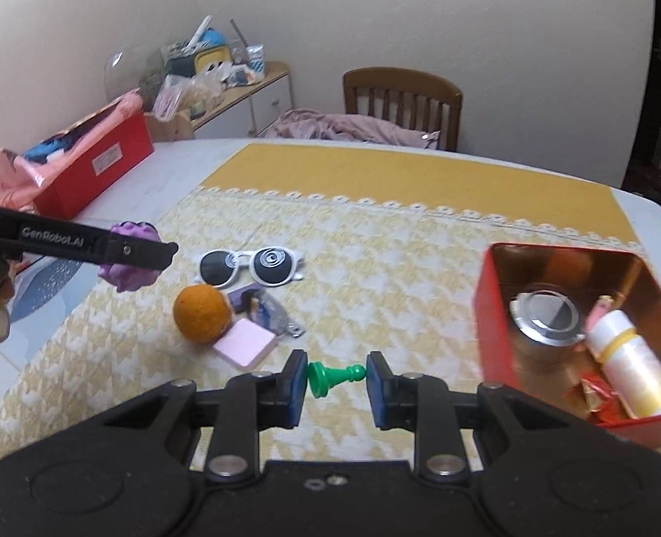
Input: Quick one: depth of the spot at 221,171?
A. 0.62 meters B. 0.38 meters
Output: A
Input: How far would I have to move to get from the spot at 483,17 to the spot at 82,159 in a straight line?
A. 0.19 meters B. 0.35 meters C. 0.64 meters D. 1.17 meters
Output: D
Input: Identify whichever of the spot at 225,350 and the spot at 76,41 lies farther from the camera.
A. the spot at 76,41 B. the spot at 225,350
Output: A
